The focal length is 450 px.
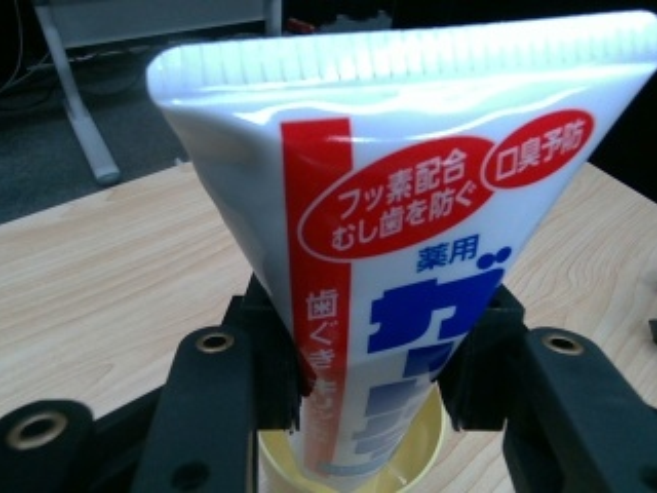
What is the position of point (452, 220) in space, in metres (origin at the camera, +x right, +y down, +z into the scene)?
(0.015, -0.003, 0.056)

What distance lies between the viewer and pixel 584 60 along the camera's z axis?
0.047 metres

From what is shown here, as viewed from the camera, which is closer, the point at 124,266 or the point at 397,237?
the point at 397,237

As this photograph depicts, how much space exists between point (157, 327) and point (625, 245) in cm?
42.7

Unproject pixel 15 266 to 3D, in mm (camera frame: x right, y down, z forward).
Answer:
(-245, 15, 341)

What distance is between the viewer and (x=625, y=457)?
0.051m

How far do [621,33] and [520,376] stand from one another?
53mm

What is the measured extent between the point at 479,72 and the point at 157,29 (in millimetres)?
1709

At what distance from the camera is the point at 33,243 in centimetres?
35.8

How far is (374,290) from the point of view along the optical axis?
0.063m

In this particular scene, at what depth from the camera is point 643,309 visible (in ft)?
1.242

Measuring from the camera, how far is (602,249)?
1.386ft

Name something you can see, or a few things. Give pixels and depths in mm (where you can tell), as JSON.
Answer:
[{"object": "yellow mug", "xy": [280, 463]}, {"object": "tube", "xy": [397, 206], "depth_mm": 52}]

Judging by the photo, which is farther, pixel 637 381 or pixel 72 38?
pixel 72 38

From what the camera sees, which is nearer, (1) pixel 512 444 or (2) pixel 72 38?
(1) pixel 512 444

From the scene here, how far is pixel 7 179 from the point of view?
127.7 centimetres

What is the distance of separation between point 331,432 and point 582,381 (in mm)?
53

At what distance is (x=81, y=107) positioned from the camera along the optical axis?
1436mm
